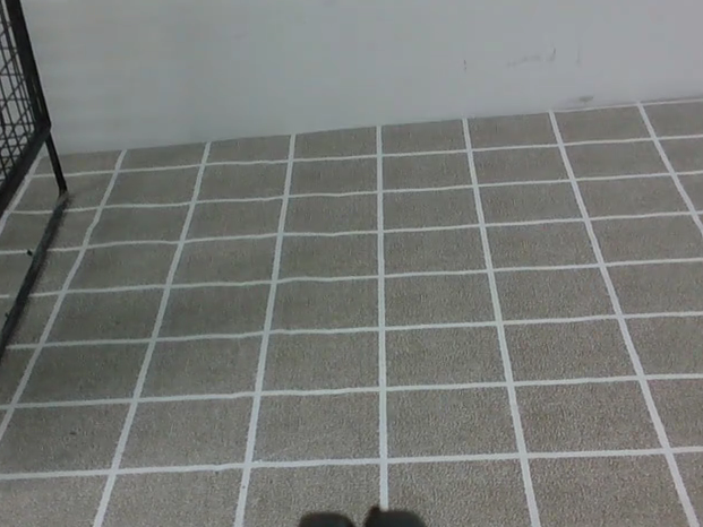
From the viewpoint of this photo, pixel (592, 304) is 423mm away.
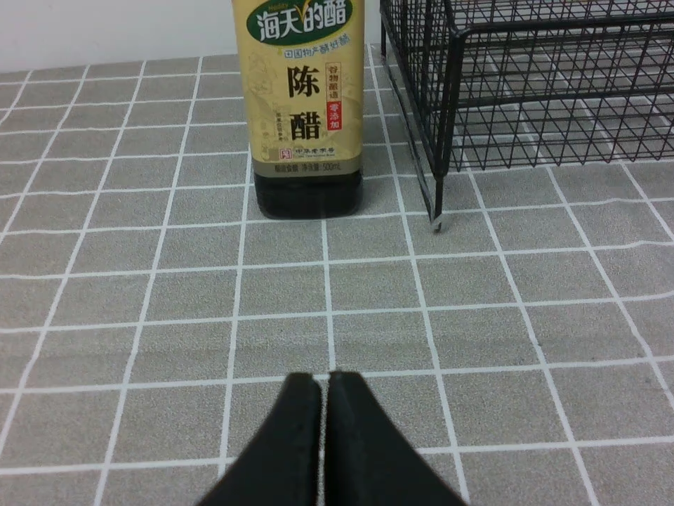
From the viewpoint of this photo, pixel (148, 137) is 461mm away.
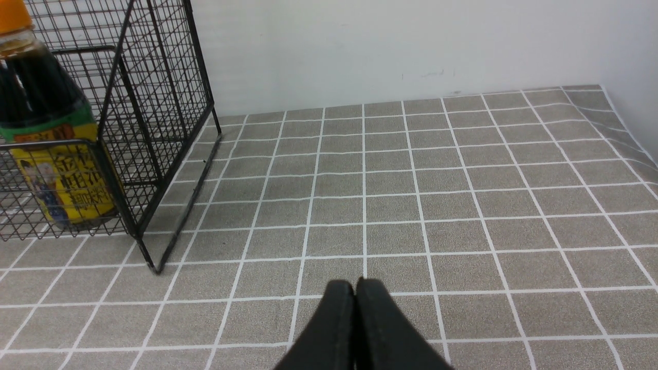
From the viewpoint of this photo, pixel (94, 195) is 348mm away.
